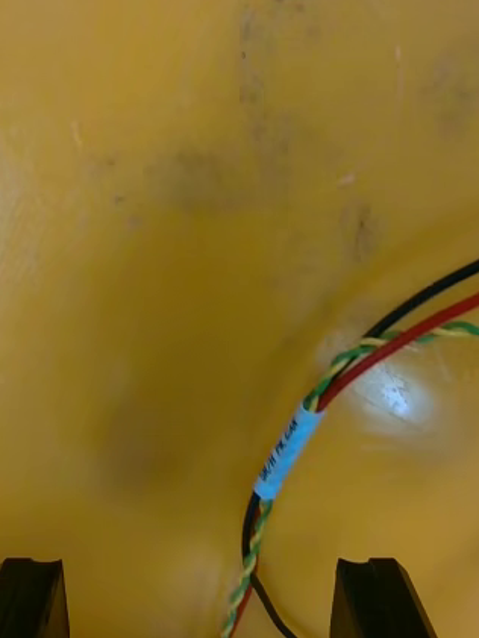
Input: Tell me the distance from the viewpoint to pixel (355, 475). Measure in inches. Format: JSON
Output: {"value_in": 5.0}
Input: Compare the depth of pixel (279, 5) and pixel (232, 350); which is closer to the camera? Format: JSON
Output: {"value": "pixel (279, 5)"}
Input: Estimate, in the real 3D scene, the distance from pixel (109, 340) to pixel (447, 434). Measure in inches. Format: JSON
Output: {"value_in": 2.8}
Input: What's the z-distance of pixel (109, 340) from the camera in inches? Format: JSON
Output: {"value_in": 4.1}
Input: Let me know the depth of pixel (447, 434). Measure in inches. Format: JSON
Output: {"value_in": 4.9}
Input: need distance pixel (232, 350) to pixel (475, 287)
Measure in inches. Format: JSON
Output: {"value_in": 1.7}
